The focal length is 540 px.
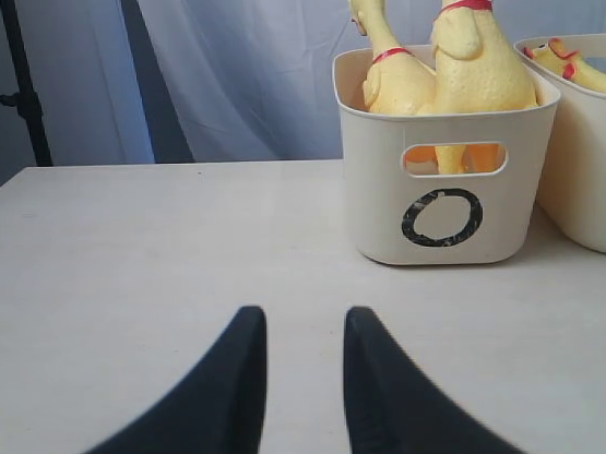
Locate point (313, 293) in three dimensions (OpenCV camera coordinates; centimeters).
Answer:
(0.9, 5.6, 45.6)

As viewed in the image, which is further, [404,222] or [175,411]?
[404,222]

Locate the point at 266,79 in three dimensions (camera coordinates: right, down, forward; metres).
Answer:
(-0.058, -0.238, 0.855)

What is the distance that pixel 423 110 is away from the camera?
0.489 meters

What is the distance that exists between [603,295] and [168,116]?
781mm

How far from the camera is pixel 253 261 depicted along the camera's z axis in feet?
1.644

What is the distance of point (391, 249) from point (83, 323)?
261 mm

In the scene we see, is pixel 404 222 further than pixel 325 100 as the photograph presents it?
No

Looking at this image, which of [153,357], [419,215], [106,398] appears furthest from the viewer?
[419,215]

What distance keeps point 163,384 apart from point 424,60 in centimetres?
43.3

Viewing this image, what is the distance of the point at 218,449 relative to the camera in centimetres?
6.7

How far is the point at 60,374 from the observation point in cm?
39.1

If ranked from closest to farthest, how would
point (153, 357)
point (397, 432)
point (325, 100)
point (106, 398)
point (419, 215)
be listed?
point (397, 432) → point (106, 398) → point (153, 357) → point (419, 215) → point (325, 100)

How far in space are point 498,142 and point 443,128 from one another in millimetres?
44

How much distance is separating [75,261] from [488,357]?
377 millimetres

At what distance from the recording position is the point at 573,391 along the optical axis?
0.353m

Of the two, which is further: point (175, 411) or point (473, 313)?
point (473, 313)

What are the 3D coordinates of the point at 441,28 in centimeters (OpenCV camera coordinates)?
(12.2, -17.4, 46.7)

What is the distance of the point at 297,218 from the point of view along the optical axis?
1.861 ft

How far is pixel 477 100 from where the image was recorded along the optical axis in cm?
44.2

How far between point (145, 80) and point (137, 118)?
0.355 ft

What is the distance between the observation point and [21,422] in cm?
35.6

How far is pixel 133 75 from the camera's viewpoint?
97.1 centimetres
